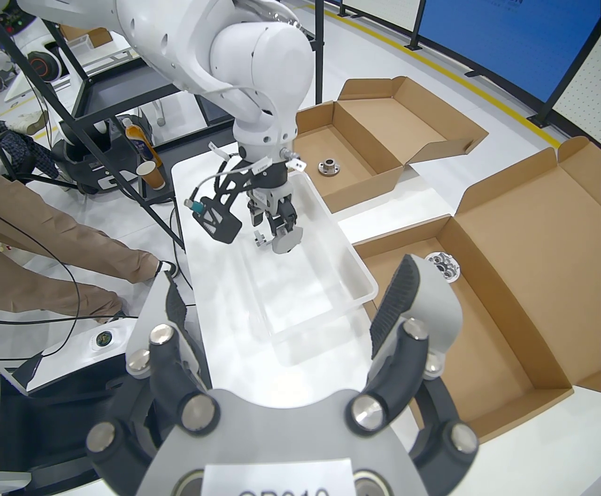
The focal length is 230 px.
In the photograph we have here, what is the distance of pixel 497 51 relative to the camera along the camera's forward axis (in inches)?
55.77

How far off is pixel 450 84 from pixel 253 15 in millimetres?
2215

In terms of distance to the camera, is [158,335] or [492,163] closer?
[158,335]

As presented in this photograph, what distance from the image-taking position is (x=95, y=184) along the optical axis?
1.287 m

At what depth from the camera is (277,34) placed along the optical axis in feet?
0.646

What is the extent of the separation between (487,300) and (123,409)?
20.01 inches

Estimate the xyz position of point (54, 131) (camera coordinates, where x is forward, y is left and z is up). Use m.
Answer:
(1.431, 1.649, 0.792)

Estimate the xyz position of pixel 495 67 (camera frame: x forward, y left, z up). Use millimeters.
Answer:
(1488, -1500, 1316)

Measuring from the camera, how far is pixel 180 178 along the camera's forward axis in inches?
24.23

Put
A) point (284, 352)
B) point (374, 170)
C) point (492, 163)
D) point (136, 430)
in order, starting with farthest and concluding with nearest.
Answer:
point (492, 163) → point (374, 170) → point (284, 352) → point (136, 430)

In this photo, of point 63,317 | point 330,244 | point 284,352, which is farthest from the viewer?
point 63,317

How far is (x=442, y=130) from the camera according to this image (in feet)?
1.934

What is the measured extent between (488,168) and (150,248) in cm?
200.0

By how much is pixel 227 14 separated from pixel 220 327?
0.438m

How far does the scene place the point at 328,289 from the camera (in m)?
0.429

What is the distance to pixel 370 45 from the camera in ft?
6.859

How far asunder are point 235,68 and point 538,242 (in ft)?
1.750

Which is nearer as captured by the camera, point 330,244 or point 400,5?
point 330,244

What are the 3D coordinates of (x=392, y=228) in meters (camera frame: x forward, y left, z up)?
(0.485, -0.215, 0.036)

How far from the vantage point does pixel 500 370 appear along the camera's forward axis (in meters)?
0.339

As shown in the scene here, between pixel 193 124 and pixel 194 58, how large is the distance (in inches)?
69.36

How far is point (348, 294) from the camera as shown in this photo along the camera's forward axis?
42.1cm

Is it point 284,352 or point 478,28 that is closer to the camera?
point 284,352
